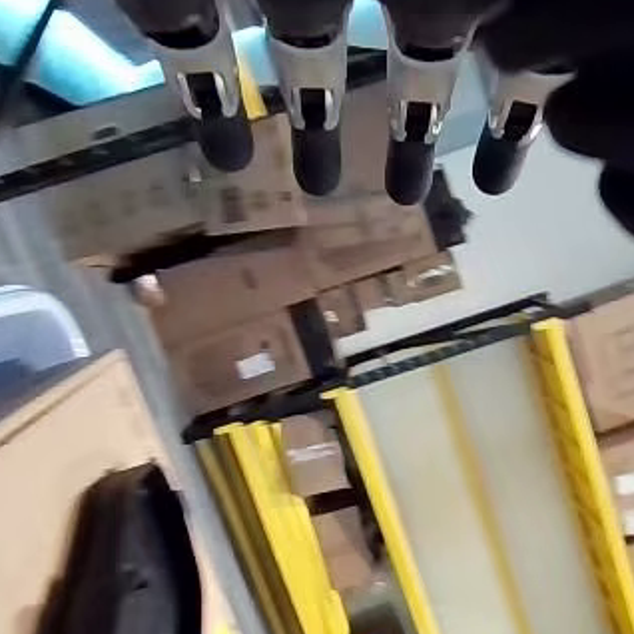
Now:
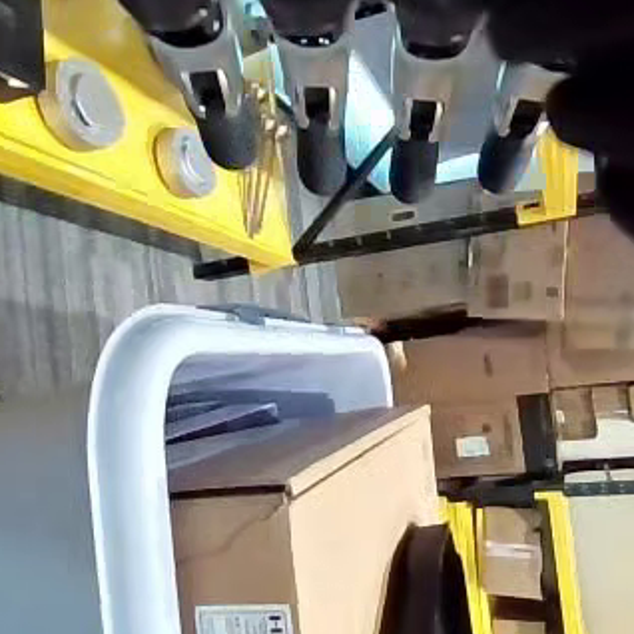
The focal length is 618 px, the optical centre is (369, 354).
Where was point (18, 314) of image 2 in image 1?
out of view
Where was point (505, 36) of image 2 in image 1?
on the gripper
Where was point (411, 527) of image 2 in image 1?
[126, 482]
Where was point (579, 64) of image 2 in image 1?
on the gripper
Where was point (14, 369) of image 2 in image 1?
out of view
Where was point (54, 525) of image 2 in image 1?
out of view
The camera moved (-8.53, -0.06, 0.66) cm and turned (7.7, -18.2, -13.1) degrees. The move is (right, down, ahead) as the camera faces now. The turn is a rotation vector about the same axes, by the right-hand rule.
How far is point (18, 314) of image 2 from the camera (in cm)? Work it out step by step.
Match in image 1: out of view, so can't triangulate
Depth by eye ≈ 70.4 cm
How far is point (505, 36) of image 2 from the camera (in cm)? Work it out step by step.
Match in image 1: it moves with the camera, so can't triangulate
Depth by eye ≈ 7.2 cm
